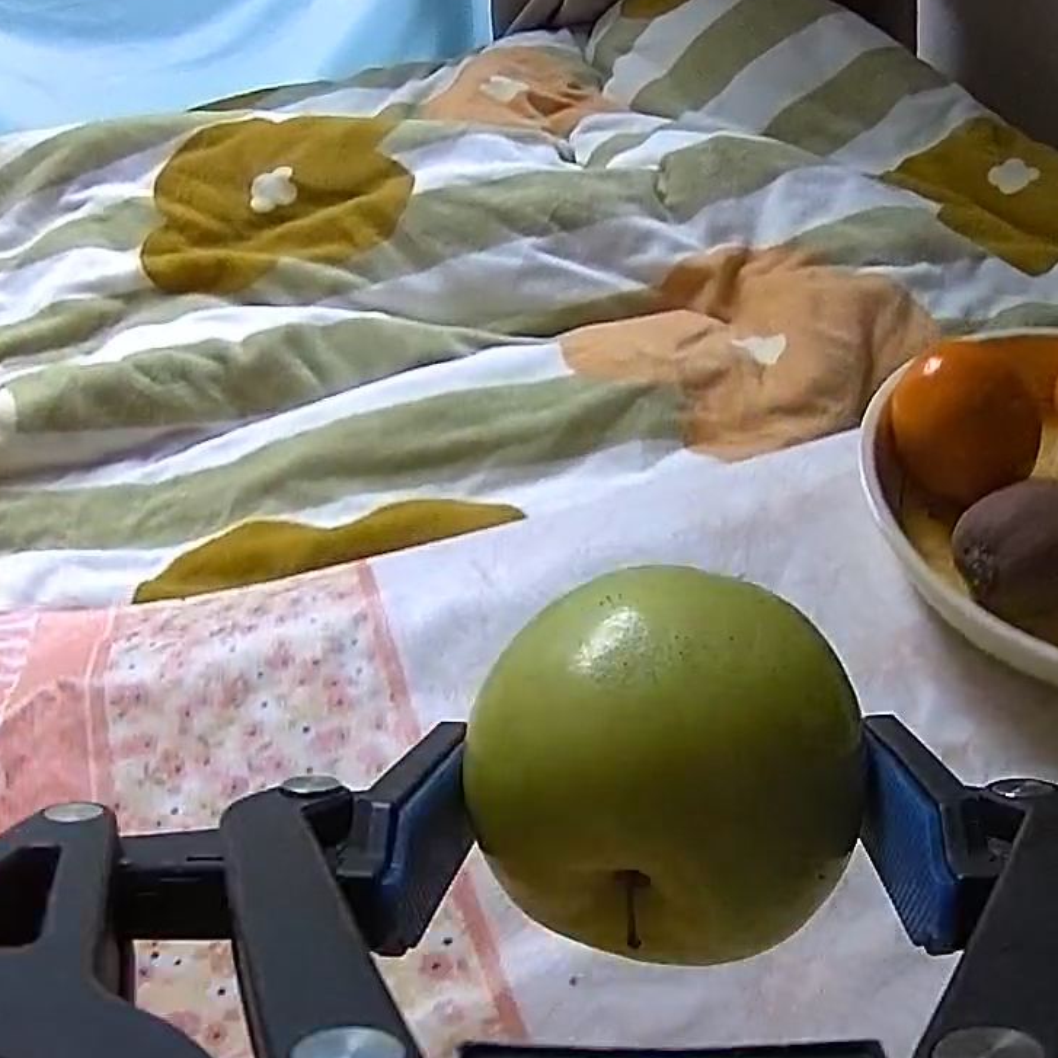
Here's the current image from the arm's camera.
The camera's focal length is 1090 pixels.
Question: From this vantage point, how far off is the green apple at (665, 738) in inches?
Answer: 4.7 in.

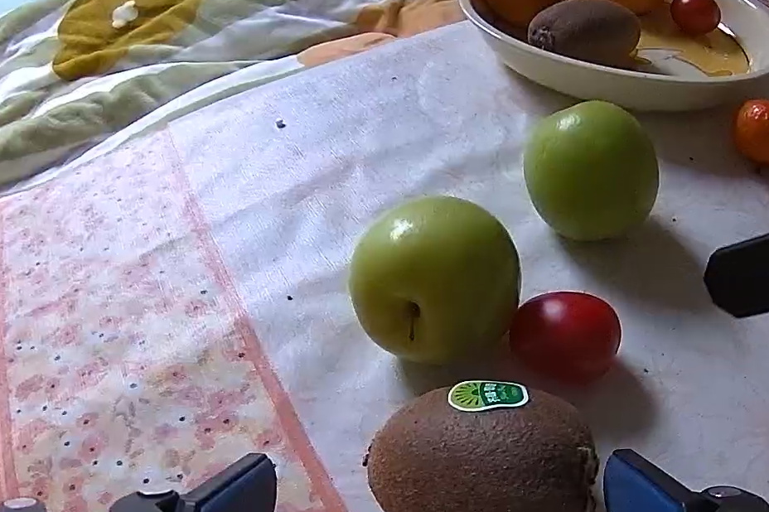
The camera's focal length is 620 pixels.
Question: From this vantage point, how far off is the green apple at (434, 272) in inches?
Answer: 7.0 in.

